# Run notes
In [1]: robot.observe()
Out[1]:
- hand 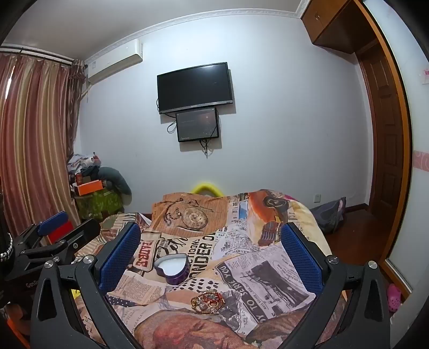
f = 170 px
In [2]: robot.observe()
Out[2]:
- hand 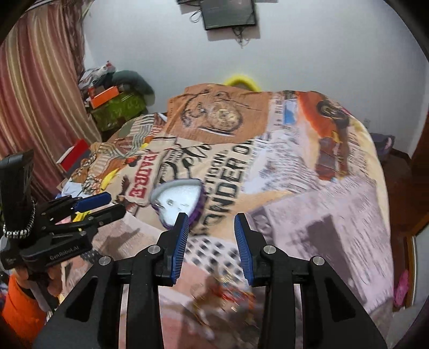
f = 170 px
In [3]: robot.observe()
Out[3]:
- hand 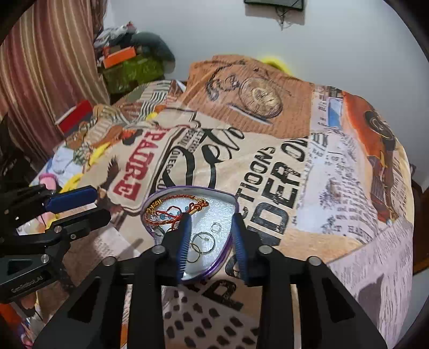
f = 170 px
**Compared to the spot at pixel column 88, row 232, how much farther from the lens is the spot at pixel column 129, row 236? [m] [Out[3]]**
0.08

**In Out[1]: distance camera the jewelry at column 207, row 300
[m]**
0.27

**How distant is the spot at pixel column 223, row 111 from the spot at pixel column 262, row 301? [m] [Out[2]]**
0.57

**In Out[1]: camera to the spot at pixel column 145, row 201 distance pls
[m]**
1.82

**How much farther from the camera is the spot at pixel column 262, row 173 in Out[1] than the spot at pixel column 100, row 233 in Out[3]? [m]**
1.41

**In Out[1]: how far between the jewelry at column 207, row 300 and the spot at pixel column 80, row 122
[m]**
2.59

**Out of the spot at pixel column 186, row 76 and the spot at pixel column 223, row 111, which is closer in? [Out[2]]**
spot at pixel column 223, row 111

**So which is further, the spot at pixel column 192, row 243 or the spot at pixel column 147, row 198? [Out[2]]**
spot at pixel column 147, row 198

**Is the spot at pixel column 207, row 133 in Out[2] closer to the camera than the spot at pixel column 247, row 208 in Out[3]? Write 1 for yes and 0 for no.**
0

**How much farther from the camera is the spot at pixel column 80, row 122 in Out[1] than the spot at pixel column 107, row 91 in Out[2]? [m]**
0.63

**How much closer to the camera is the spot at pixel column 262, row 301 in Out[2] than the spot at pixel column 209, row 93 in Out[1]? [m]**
1.28

